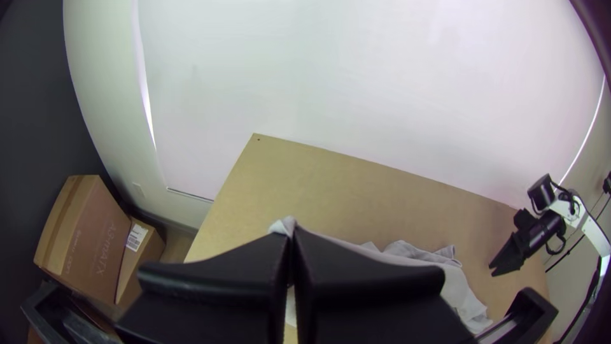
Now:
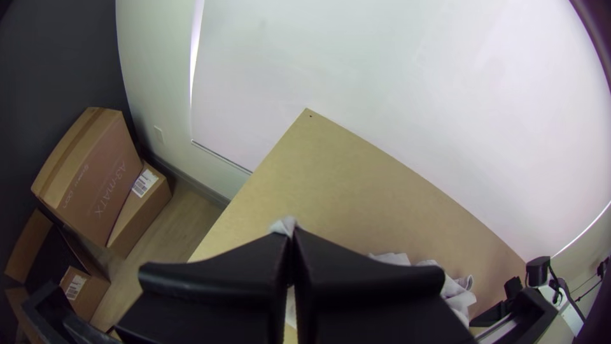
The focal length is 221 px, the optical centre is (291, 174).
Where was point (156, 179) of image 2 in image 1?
[146, 231]
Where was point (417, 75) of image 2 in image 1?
[342, 72]
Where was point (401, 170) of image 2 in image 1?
[356, 164]
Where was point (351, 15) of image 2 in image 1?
[266, 37]
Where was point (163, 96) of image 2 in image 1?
[132, 153]
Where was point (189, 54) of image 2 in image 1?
[144, 110]
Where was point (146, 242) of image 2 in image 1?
hidden
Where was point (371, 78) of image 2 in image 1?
[301, 89]
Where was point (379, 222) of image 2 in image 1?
[340, 218]
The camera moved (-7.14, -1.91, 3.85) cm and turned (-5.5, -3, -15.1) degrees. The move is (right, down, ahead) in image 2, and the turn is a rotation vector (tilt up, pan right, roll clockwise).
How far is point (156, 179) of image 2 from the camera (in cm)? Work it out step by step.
Same point in image 1: (146, 231)
Lens distortion: too large to triangulate
Depth by eye ≈ 100.7 cm
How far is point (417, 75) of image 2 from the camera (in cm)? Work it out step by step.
Same point in image 1: (342, 72)
Lens distortion: too large to triangulate
Depth by eye ≈ 38.8 cm
